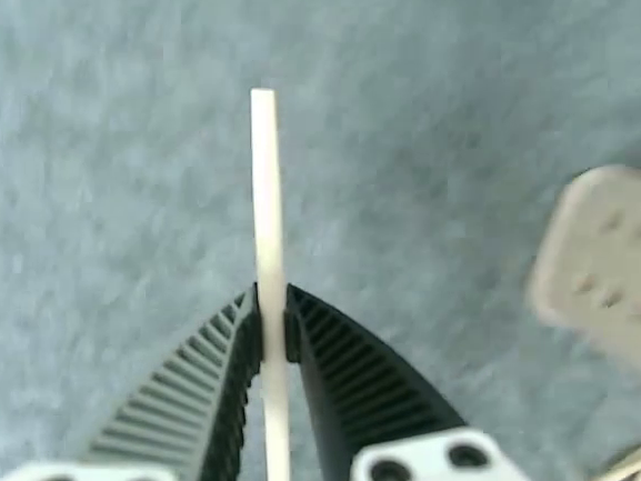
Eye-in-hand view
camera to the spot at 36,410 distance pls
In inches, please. 8.5 in
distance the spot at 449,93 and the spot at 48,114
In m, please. 0.155 m
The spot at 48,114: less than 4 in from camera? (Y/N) N
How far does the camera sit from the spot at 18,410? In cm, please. 21.6 cm
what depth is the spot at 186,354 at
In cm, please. 10.5 cm
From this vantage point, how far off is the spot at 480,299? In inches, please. 8.5 in
